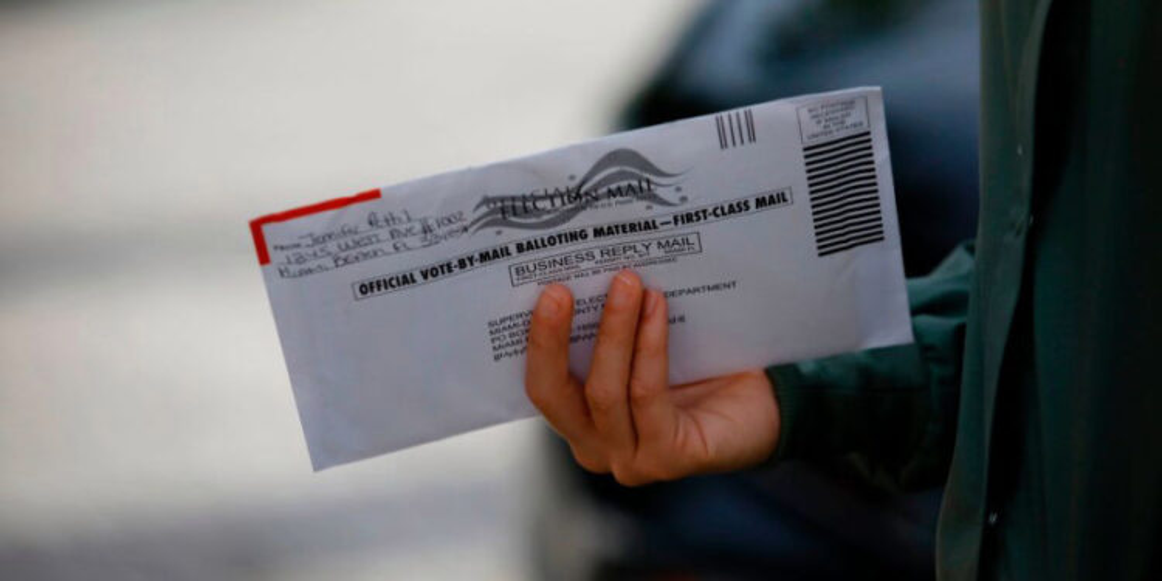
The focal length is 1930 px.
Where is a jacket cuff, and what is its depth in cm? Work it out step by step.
Position in the image: (789, 406)
Edges: (789, 364), (789, 456)
Span in the image = 456 - 364 = 92 px
Physical span ~ 3.7 cm
Distance from the camera = focal length * physical span / span in the image = 1930 * 3.7 / 92 = 77.6 cm
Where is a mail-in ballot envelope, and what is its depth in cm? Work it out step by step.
Position in the image: (577, 223)
Edges: (279, 335), (893, 195)
Span in the image = sqrt((893 - 279)**2 + (335 - 195)**2) = 630 px
Physical span ~ 23.4 cm
Distance from the camera = focal length * physical span / span in the image = 1930 * 23.4 / 630 = 71.7 cm
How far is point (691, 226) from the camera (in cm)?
71.6
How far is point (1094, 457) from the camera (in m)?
0.649
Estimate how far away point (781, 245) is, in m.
0.724
